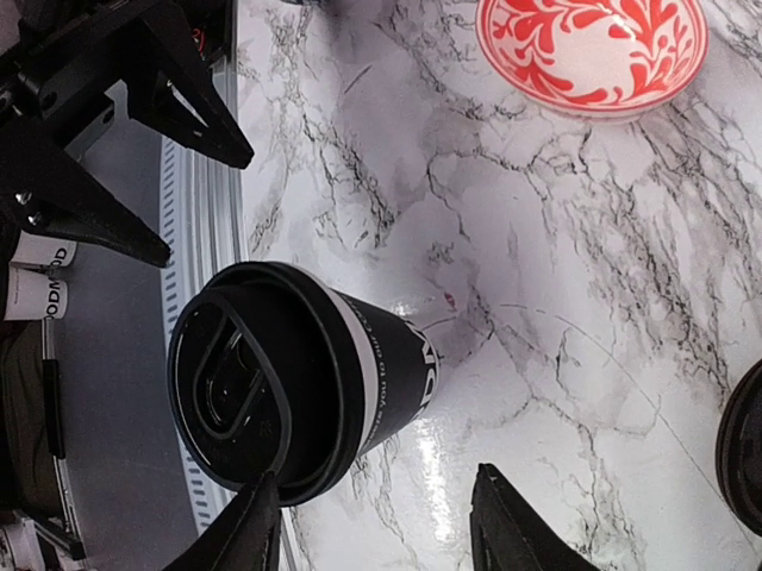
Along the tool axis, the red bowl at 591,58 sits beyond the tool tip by 16 cm.
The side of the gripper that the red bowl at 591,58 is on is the right.
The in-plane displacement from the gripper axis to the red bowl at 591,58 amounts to 12 cm right and 12 cm up.
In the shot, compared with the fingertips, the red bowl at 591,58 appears higher.
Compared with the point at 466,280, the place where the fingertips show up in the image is lower.
